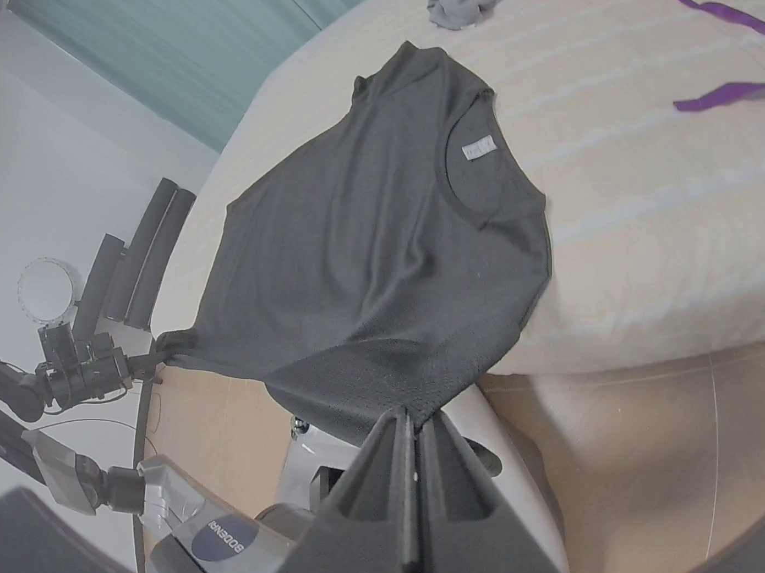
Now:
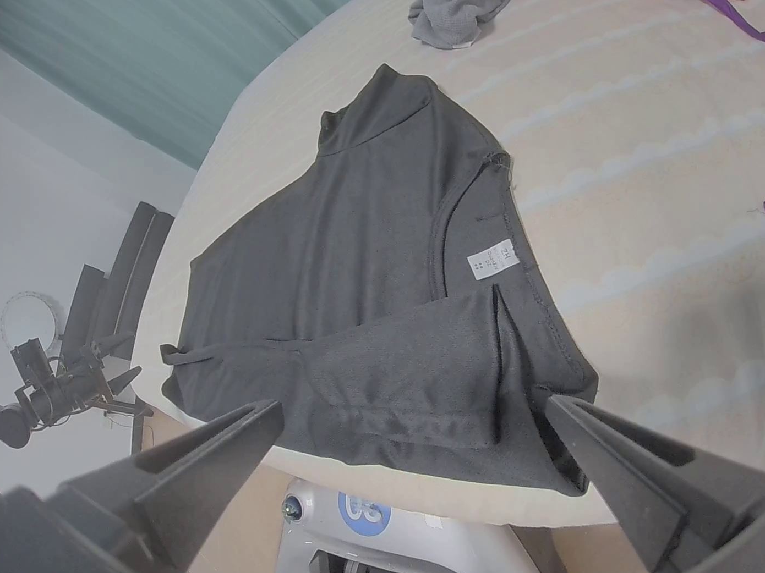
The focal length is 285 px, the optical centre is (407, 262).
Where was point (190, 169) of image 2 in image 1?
[212, 148]
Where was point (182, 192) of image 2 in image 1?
[204, 171]
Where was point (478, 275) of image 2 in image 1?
[469, 157]
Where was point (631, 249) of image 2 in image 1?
[571, 133]
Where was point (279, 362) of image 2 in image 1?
[315, 246]
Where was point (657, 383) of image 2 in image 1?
[592, 203]
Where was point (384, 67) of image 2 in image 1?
[406, 43]
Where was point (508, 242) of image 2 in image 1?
[489, 137]
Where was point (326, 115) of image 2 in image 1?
[359, 79]
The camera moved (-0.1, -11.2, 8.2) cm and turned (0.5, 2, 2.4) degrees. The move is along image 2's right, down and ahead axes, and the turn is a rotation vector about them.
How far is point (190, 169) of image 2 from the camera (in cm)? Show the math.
Match in image 1: (212, 148)
Lens distortion: too large to triangulate
Estimated depth ~ 214.5 cm
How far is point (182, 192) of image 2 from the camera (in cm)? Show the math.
Match in image 1: (204, 171)
Lens distortion: too large to triangulate
Estimated depth ~ 207.4 cm
